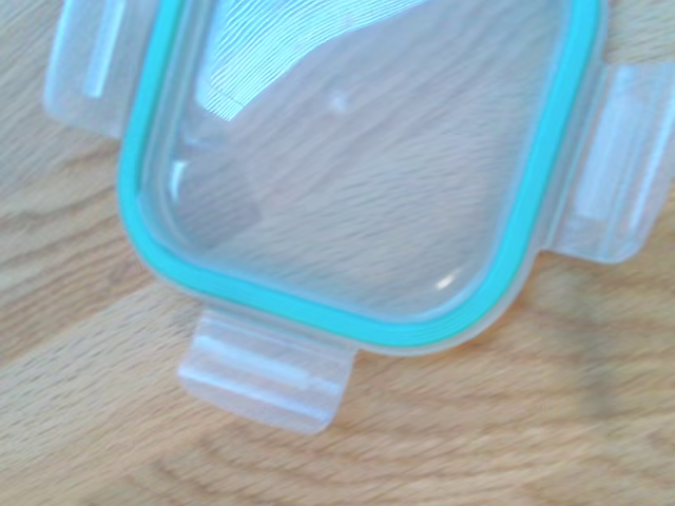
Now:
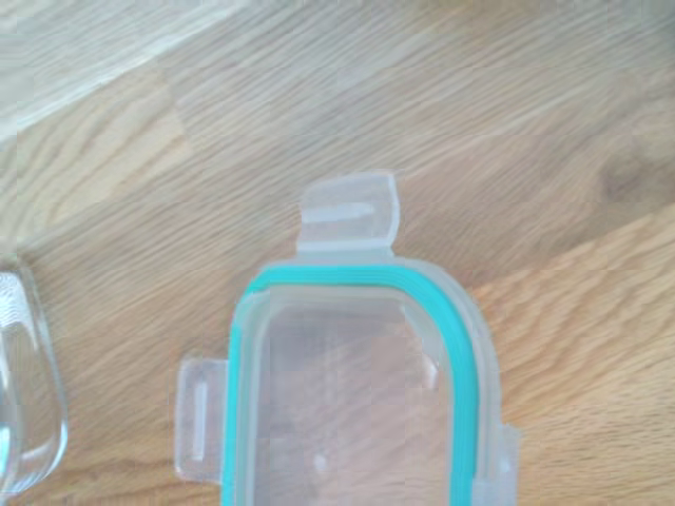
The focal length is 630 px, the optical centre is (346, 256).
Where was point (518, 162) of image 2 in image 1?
out of view
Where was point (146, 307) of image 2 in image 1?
[25, 21]
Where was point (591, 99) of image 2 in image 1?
out of view
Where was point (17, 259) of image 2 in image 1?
out of view
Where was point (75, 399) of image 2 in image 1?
out of view
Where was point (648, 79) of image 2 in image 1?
out of view
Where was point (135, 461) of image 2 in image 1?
[36, 212]
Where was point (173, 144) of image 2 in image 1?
out of view
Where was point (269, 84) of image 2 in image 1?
out of view
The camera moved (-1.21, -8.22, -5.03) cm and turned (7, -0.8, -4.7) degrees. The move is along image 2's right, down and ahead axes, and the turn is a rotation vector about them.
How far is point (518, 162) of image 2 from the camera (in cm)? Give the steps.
Same point in image 1: out of view, so can't triangulate
Depth: about 24.1 cm
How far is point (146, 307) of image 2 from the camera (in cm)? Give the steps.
Same point in image 1: (25, 21)
Lens distortion: small
With the camera's turn undone = (25, 21) rotated by (-7, 0.8, 4.7) degrees = (64, 83)
Disparity in y = 83 - 307 = -224 px
Pixels from centre = 83 - 256 = -173 px
Depth = (focal length * move down - pixels from centre * move ahead) / disparity = (630 * (-8.22) - (-173) * (-5.03)) / (-224) = (-5178.6 - 870.19) / (-224) = -6048.79 / (-224) = 27.0 cm
